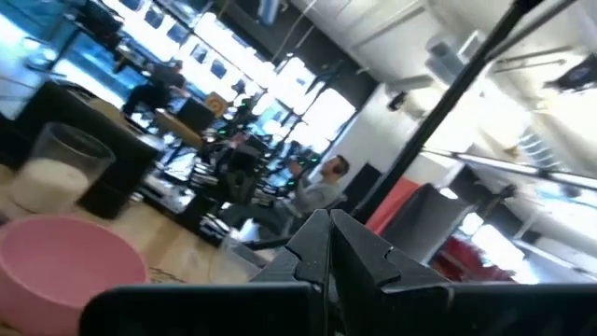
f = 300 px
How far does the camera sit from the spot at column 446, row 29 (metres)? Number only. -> 3.15
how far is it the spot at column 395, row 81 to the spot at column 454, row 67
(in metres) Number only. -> 1.80
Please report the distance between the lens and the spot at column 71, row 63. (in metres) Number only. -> 3.96
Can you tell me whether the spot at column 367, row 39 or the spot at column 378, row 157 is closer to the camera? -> spot at column 367, row 39
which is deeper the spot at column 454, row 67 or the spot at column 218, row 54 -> spot at column 218, row 54
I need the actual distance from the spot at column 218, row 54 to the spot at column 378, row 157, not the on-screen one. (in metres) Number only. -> 3.04
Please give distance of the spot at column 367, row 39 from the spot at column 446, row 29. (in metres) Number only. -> 1.44
